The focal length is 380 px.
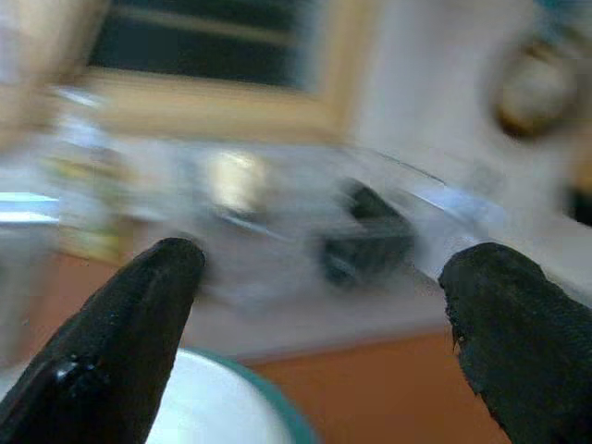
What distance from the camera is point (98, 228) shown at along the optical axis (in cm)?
41.6

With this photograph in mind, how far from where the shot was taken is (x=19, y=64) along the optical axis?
43.5cm

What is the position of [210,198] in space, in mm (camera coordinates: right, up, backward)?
(-104, 25, -456)

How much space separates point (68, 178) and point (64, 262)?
9.7cm

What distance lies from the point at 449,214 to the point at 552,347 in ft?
1.200

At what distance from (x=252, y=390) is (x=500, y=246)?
0.166m

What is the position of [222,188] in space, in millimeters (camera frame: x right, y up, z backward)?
(-89, 38, -453)

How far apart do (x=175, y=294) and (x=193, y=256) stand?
0.62 inches

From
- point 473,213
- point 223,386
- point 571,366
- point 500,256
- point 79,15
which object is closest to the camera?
point 571,366

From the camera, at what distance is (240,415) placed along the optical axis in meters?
0.194

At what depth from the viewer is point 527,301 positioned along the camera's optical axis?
0.228 ft

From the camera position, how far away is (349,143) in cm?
65.9

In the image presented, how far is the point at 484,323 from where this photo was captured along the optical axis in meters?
0.080

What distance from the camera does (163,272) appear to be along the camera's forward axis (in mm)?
78

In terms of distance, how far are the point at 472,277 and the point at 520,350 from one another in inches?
0.75

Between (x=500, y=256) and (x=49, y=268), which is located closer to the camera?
(x=500, y=256)

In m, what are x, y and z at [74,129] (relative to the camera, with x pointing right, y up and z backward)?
(-0.234, 0.096, -0.392)

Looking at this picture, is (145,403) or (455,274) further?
(455,274)

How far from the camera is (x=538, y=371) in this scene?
2.58 inches

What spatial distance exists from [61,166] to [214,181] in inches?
6.34

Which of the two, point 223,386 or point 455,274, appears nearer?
point 455,274

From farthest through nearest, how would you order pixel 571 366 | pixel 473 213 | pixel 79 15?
pixel 79 15, pixel 473 213, pixel 571 366

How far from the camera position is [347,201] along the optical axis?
51.1 cm
